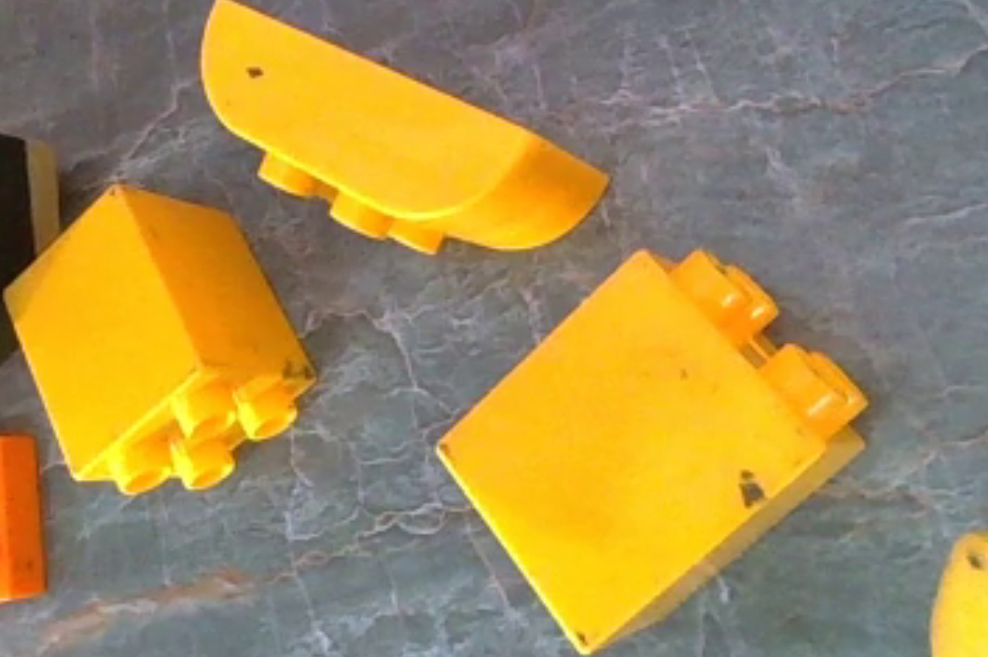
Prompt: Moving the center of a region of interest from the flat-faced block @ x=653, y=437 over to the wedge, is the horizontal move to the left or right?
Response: left

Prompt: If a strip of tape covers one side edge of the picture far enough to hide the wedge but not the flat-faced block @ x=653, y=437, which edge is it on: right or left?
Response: left

